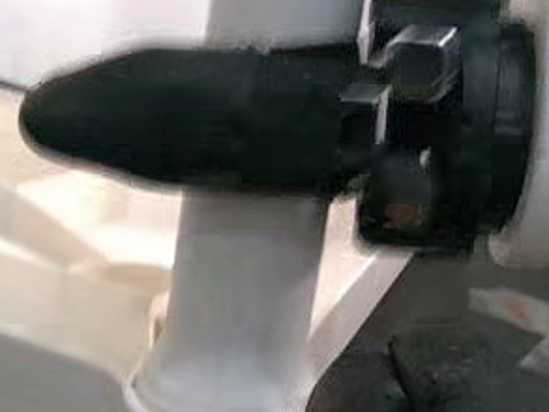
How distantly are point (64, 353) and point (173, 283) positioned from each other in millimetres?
47

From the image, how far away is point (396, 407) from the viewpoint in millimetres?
72

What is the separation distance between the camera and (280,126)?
163 millimetres

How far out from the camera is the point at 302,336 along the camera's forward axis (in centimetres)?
21.1

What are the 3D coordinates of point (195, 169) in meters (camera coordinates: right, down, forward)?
(-0.017, -0.008, 0.171)

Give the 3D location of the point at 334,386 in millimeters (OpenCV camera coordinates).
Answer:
(6, 19, 77)

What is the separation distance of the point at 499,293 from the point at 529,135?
0.390 metres

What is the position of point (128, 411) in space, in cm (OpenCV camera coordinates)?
(-4.2, 5.9, 21.9)

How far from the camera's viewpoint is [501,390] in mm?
74

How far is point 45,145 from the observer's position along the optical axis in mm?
176

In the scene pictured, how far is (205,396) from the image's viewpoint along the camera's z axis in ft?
0.691

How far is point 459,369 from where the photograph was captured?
0.076 m

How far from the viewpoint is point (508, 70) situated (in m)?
0.157

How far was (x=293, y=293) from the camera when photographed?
0.203m

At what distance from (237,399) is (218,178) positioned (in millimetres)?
70
